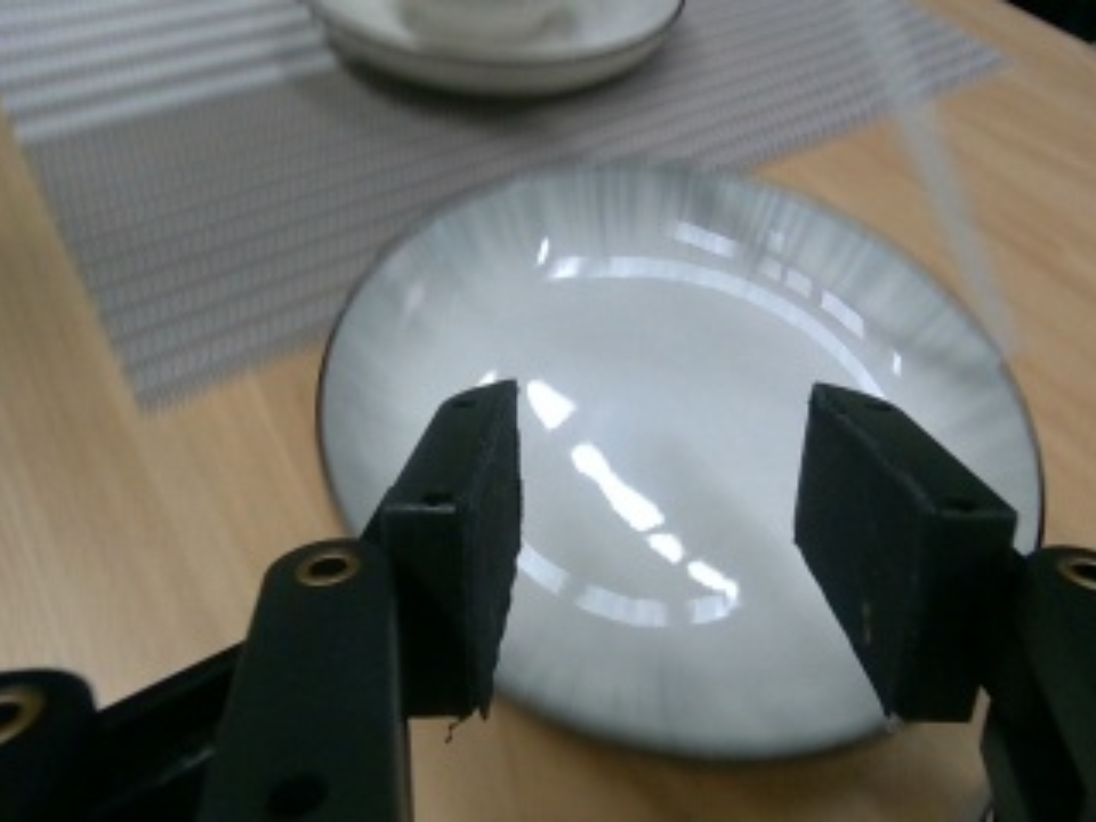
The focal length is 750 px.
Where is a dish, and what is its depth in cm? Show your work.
Location: (481, 63)
Opposite edges: (340, 47), (655, 47)
Size in the image = 655 − 340 = 315 px
Actual size ≈ 13.1 cm
Distance = focal length × actual size / size in the image = 750 × 13.1 / 315 = 31.2 cm
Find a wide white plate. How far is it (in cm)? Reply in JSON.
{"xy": [662, 292], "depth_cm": 24.3}
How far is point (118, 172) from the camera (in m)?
0.274
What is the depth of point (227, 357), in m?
0.227
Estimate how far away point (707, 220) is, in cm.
24.5
